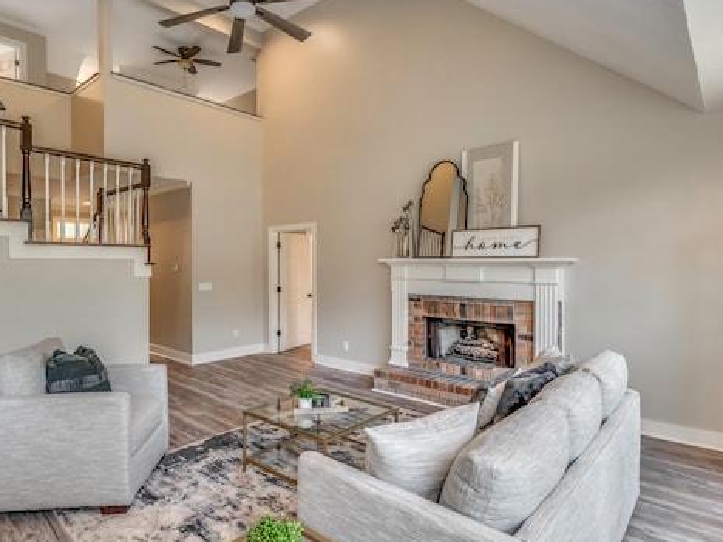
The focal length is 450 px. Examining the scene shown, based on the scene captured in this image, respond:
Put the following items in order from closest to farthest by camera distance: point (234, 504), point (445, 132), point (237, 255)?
point (234, 504) → point (445, 132) → point (237, 255)

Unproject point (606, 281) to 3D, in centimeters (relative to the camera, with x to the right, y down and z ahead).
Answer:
(218, 10, 429)

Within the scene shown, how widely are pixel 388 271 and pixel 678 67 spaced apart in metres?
3.41

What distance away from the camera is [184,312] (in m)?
6.33

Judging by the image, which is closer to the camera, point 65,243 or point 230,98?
point 65,243

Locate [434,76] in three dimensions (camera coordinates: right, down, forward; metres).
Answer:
(0.82, -2.24, 5.36)

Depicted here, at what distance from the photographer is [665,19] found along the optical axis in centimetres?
236

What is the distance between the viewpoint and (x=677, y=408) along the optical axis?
3.97 meters

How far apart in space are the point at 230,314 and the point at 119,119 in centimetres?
301

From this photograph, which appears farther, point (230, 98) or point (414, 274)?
point (230, 98)

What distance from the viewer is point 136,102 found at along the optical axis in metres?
5.55

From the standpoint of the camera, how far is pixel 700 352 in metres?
3.87

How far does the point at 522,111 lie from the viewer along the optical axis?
15.6 ft

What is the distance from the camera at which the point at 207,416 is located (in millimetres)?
4160

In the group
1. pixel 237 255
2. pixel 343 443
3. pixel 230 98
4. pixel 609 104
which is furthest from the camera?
pixel 230 98

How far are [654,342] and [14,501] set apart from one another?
15.6 ft

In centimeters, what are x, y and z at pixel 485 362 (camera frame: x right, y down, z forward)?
(135, 101, 513)

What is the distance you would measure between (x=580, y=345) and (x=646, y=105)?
84.4 inches

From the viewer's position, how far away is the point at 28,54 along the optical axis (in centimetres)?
658

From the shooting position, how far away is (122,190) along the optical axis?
5.40m

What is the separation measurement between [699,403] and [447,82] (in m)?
3.89

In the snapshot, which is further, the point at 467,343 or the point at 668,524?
the point at 467,343

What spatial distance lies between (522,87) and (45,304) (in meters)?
5.02
